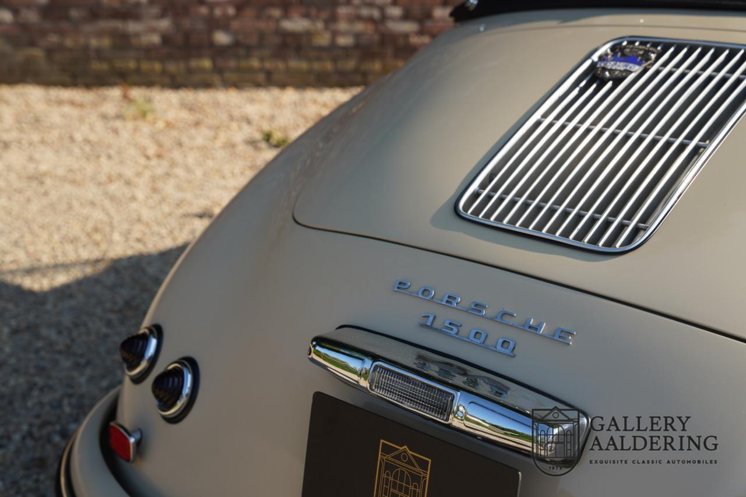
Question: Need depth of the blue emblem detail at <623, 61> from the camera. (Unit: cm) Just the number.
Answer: 139

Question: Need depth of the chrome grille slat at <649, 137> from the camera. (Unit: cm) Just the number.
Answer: 127

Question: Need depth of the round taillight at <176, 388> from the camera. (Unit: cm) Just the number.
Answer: 127

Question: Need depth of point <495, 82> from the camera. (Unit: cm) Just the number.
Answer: 141

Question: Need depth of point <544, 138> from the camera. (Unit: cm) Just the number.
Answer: 131

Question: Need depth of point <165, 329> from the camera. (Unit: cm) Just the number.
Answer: 136

